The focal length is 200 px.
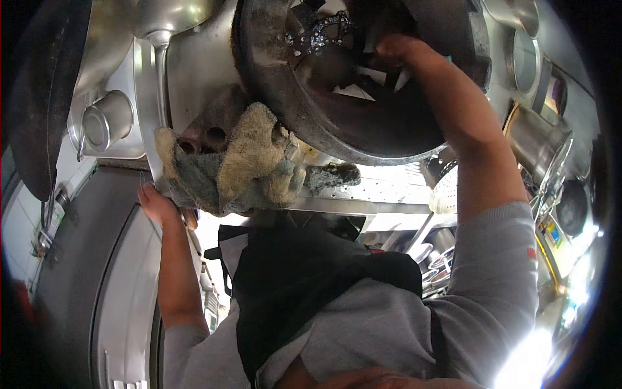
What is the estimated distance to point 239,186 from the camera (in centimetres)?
22.6

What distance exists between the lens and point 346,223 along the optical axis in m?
0.463

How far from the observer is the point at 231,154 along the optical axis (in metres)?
0.205

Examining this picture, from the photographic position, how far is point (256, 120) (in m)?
0.215

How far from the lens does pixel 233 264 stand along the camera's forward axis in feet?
1.390

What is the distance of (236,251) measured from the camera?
1.402 feet

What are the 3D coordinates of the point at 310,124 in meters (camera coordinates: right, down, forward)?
(0.009, -0.072, 0.233)

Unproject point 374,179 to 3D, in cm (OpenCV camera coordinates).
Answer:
(17.8, -1.3, 47.0)

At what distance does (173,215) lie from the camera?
356mm

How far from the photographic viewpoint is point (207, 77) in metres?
0.275

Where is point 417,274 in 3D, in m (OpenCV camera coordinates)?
(0.127, 0.098, 0.176)

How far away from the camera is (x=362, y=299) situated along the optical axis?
181 mm
